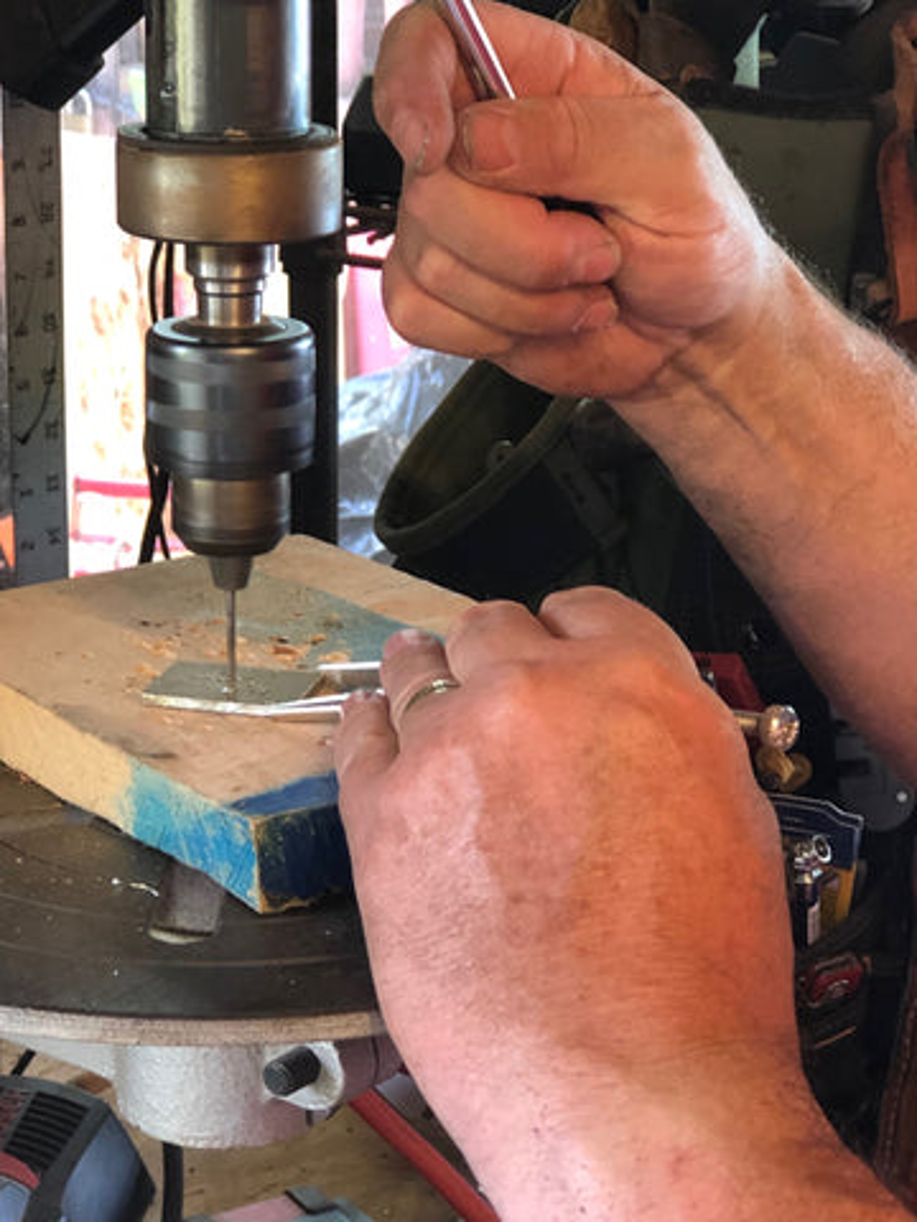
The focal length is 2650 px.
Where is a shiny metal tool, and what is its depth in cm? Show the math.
Pixel: (284, 709)
Opposite edges: (143, 701), (378, 686)
Size in the image = sqrt((378 - 143)^2 + (701 - 686)^2) = 235 px
Real size ≈ 7.6 cm
Distance = focal length * real size / size in the image = 2650 * 7.6 / 235 = 85.7 cm
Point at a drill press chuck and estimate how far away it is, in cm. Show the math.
Pixel: (230, 431)
Opposite edges: (230, 334), (233, 586)
Size in the image = sqrt((233 - 230)^2 + (586 - 334)^2) = 252 px
Real size ≈ 7.3 cm
Distance = focal length * real size / size in the image = 2650 * 7.3 / 252 = 76.8 cm
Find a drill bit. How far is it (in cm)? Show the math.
Pixel: (233, 647)
Opposite edges: (230, 591), (233, 698)
Size in the image = sqrt((233 - 230)^2 + (698 - 591)^2) = 107 px
Real size ≈ 3.4 cm
Distance = focal length * real size / size in the image = 2650 * 3.4 / 107 = 84.2 cm
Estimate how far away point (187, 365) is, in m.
0.763
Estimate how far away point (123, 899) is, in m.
0.785
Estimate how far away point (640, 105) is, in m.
0.813
